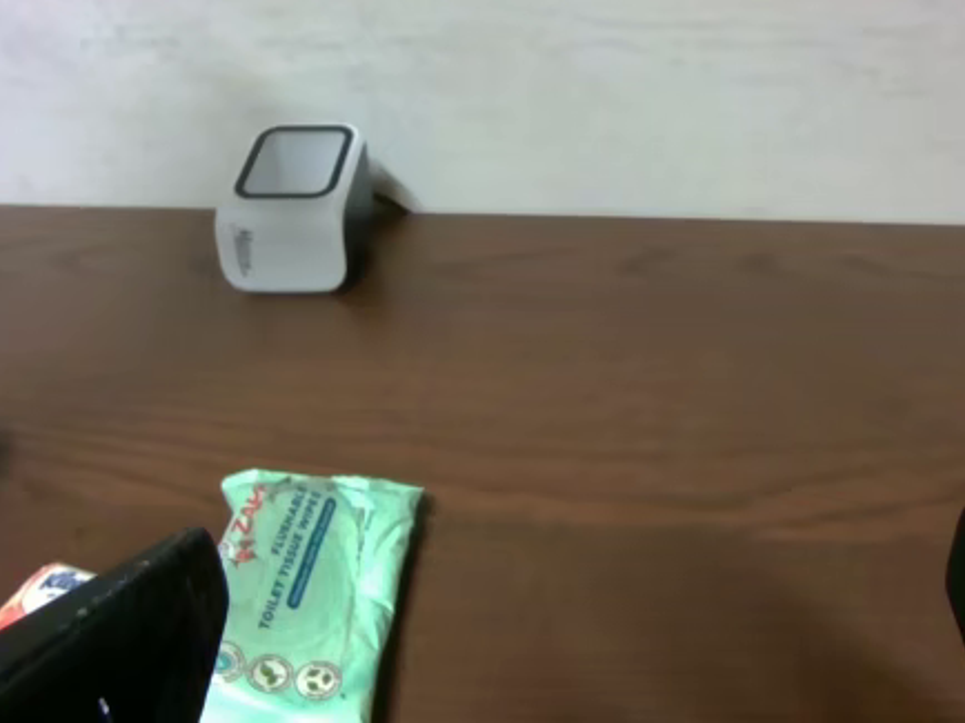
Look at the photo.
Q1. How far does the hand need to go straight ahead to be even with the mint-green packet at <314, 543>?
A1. 13.4 cm

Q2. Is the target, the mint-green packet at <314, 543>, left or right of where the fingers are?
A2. left

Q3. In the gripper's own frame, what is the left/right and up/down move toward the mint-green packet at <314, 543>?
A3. 9.6 cm to the left and 11.4 cm down

